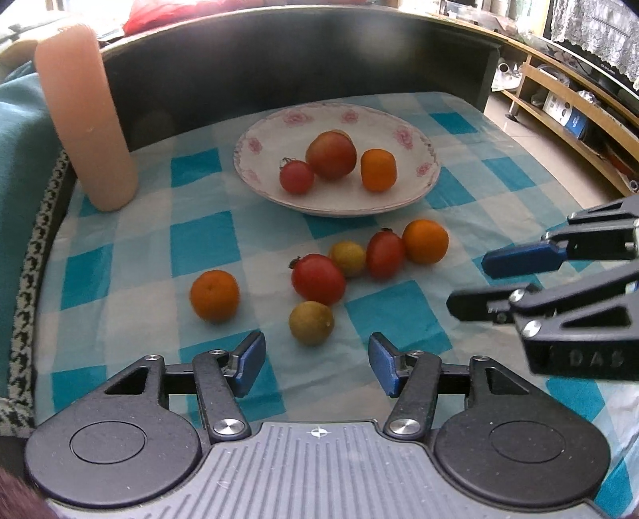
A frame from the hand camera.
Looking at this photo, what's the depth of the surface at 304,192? About 245 mm
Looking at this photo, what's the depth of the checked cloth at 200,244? About 222 mm
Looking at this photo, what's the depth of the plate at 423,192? About 212 mm
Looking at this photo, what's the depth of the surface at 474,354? About 173 mm
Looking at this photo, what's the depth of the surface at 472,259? About 218 mm
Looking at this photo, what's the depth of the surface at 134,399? About 64 mm
